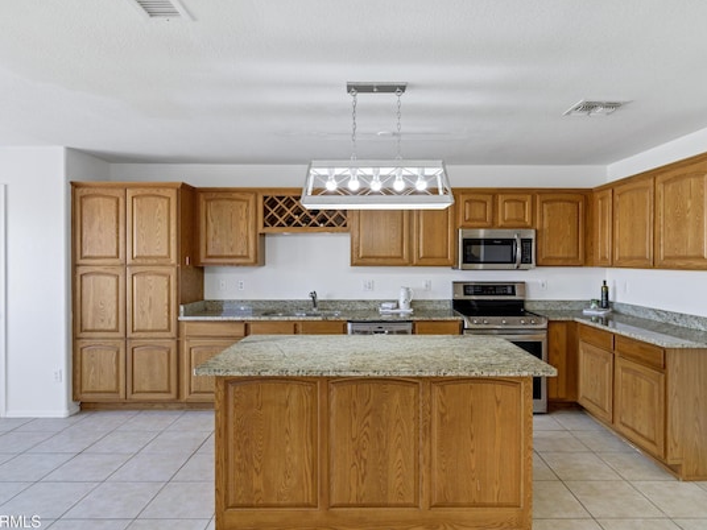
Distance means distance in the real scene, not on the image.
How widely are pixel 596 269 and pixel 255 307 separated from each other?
12.2ft

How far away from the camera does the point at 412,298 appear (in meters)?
5.23

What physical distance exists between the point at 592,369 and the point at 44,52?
452 cm

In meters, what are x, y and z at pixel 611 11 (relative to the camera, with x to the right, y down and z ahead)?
(1.06, -1.04, 1.95)

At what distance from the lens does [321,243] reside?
5296 millimetres

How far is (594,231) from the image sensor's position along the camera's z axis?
4850mm

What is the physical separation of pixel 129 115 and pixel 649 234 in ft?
13.2

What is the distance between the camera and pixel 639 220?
3.93 meters

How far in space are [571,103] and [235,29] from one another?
2.15 m

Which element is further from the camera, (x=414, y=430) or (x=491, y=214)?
(x=491, y=214)

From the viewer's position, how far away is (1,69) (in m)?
2.69

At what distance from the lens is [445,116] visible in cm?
338

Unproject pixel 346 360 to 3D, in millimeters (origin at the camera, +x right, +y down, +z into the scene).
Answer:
(-36, 510, 2574)

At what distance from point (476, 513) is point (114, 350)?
363 centimetres

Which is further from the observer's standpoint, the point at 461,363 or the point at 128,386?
the point at 128,386

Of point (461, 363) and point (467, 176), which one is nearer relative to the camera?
point (461, 363)

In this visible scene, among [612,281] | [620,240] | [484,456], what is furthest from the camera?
[612,281]

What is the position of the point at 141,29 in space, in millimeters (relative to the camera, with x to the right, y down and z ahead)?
(-942, -1050, 2189)

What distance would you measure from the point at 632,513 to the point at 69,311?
4750 millimetres

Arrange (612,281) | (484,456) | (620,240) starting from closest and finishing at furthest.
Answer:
1. (484,456)
2. (620,240)
3. (612,281)

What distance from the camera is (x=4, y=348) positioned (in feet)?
14.9

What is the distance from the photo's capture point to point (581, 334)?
14.7 feet

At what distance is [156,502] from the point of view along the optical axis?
9.66 ft
